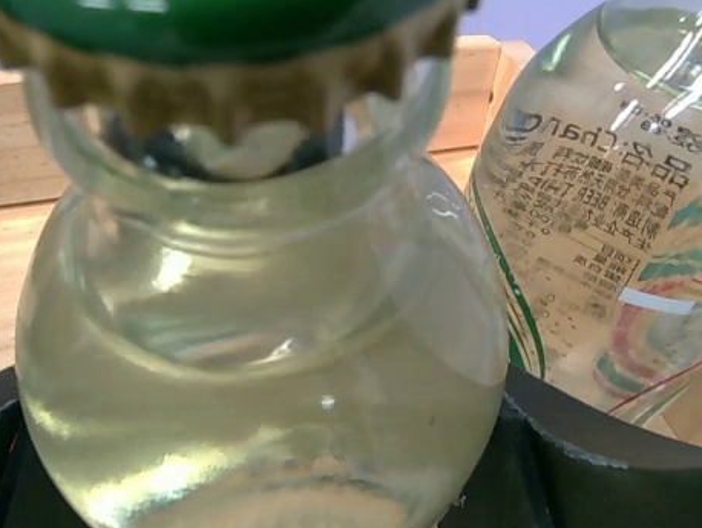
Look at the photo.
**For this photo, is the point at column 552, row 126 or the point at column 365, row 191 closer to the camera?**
The point at column 365, row 191

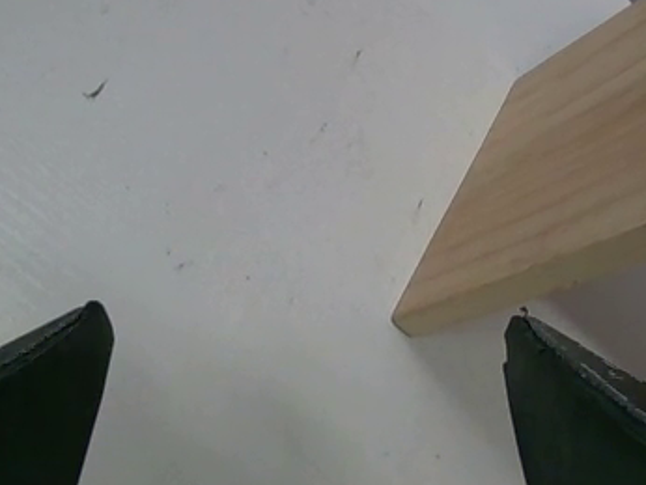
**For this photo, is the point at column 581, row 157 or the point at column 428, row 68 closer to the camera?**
The point at column 581, row 157

